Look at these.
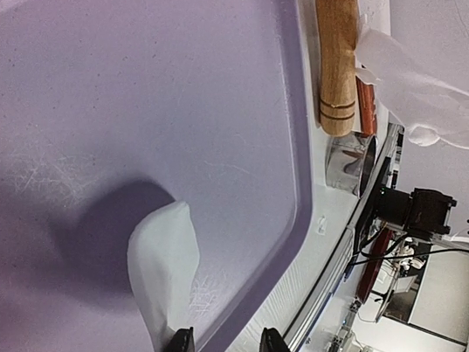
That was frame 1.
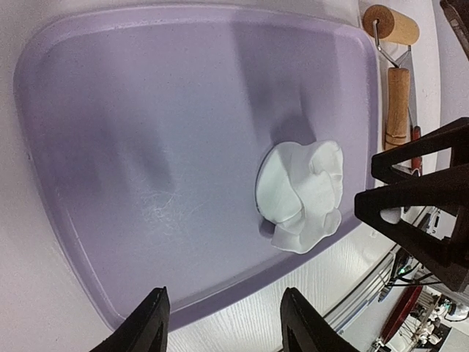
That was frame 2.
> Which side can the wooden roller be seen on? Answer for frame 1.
Right.
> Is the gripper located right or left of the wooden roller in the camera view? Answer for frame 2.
Left.
